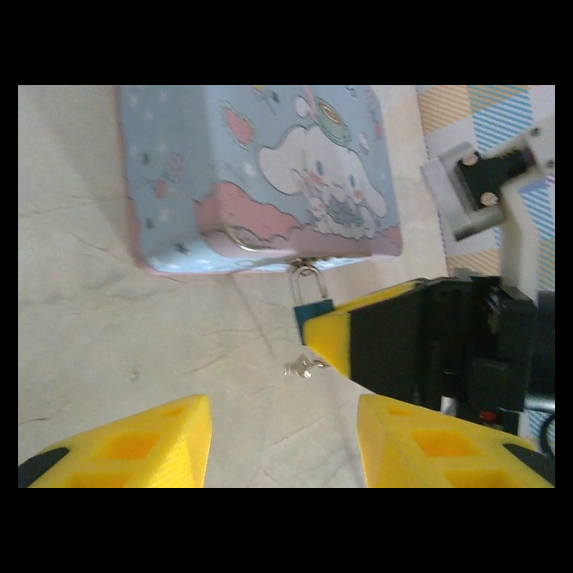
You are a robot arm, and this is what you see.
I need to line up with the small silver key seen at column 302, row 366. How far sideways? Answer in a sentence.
Centering the tool tip on the small silver key seen at column 302, row 366 calls for a sideways translation of 1.5 cm right.
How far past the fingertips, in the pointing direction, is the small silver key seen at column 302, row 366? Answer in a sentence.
To be level with the small silver key seen at column 302, row 366, the gripper must still advance 12.6 cm.
